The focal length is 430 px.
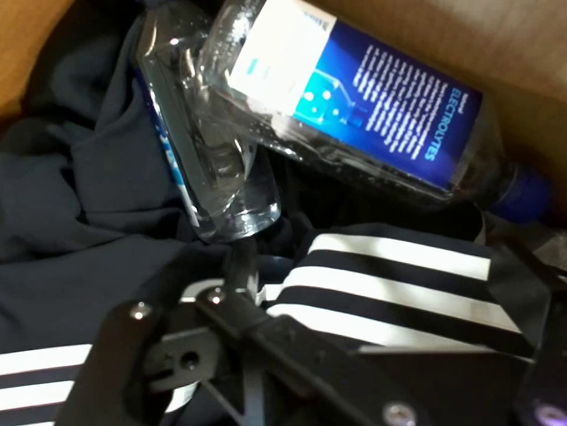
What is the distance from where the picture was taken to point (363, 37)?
0.618 ft

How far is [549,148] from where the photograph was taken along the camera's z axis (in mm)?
203

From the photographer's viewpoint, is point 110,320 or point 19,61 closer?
point 110,320

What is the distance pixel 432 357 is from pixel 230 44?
0.497 feet

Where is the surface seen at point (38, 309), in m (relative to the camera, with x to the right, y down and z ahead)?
(-0.135, 0.053, 0.242)

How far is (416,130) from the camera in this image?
0.603ft

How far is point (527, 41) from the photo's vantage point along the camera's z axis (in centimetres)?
15.1

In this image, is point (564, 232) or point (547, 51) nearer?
point (547, 51)

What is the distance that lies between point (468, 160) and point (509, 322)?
73 millimetres

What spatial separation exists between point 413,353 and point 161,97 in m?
0.215

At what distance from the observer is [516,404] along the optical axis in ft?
0.245

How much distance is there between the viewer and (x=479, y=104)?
18.9 centimetres

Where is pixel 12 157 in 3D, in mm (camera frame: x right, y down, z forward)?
(-159, -33, 259)

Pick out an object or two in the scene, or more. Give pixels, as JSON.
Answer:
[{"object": "clear water bottle", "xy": [363, 112]}]

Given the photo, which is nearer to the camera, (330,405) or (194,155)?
(330,405)

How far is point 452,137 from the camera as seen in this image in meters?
0.185

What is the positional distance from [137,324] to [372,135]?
0.123 meters

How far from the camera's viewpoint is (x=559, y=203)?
0.245 meters
